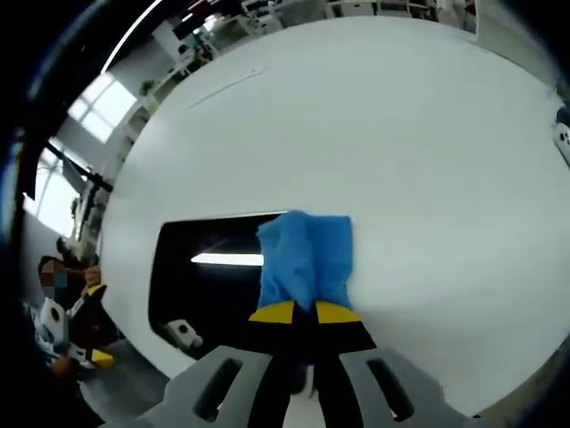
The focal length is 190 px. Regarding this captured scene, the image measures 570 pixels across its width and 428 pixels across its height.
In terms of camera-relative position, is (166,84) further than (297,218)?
Yes

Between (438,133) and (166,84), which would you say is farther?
(166,84)

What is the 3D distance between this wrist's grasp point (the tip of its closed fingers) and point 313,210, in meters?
0.07

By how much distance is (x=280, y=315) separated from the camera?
8.9 cm

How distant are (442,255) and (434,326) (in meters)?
0.06

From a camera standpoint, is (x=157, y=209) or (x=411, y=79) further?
(x=157, y=209)

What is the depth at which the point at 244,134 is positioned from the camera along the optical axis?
0.799 feet

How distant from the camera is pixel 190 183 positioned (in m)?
0.25

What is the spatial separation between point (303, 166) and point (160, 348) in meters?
0.31

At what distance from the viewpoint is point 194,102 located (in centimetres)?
40.9

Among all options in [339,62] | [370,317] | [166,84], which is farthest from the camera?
[166,84]

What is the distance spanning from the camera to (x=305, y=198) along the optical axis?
172 millimetres

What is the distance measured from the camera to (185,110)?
16.36 inches

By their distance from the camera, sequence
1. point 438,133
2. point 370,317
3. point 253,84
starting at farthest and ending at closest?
point 253,84
point 438,133
point 370,317

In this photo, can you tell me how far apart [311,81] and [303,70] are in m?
0.06

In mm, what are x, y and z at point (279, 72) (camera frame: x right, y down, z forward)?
(-34, -297, 300)

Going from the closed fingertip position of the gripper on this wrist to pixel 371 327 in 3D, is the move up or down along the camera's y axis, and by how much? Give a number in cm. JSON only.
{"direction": "down", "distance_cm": 2.6}

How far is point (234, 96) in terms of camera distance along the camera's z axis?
1.036 ft

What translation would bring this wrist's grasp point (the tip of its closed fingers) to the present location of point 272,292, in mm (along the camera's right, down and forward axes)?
(-27, -4, -6)

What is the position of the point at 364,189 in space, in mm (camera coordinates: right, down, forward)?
(60, -25, 156)

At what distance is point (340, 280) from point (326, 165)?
113 mm

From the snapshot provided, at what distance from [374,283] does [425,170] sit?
0.11 meters

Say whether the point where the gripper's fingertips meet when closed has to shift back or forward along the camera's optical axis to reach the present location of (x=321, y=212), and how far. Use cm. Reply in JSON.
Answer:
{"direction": "forward", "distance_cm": 3.4}

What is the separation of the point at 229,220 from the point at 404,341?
0.20m

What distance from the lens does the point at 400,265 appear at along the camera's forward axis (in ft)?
0.41

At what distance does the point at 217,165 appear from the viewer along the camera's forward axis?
0.24 meters

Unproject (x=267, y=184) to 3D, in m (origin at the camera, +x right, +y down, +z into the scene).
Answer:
(-0.029, -0.035, 0.193)
